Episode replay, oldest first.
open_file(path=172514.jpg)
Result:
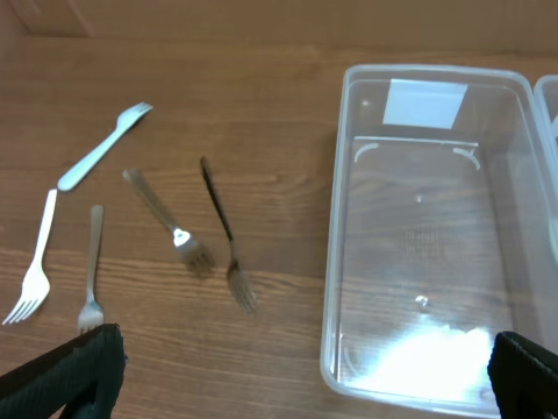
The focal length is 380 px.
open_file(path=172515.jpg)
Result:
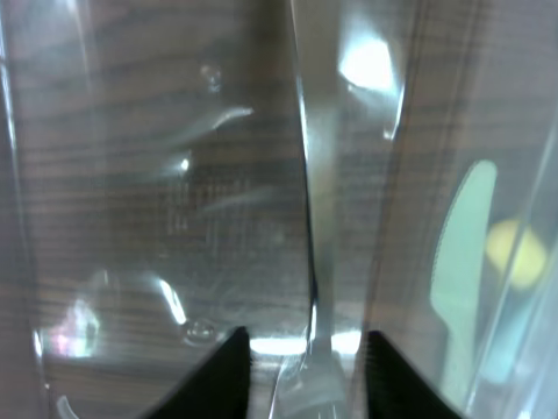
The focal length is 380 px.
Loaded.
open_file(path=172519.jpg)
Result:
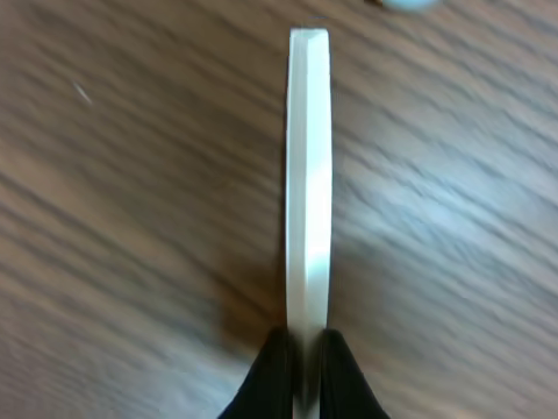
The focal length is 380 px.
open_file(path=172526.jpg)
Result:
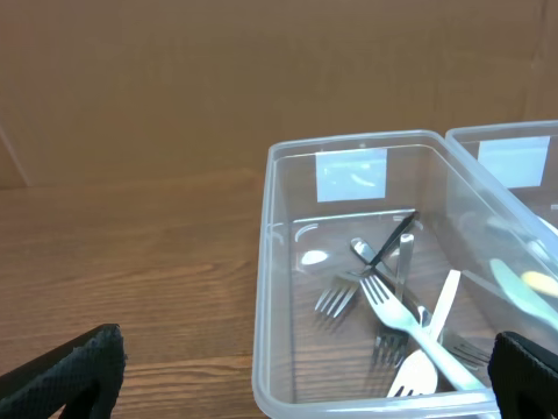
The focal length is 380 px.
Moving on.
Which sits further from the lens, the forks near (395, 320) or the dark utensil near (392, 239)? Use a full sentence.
As for the dark utensil near (392, 239) and the forks near (395, 320), the farther away is the dark utensil.
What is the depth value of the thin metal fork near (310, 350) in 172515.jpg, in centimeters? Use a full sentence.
Measured from the camera, the thin metal fork near (310, 350) in 172515.jpg is 19.3 centimetres away.
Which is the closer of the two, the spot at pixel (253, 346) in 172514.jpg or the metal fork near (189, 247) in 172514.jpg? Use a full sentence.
From the camera's viewpoint, the closer of the spot at pixel (253, 346) in 172514.jpg and the metal fork near (189, 247) in 172514.jpg is the spot at pixel (253, 346) in 172514.jpg.
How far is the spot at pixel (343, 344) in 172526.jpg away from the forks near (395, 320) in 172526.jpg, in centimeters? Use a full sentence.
The 3D distance between the spot at pixel (343, 344) in 172526.jpg and the forks near (395, 320) in 172526.jpg comes to 4.6 centimetres.
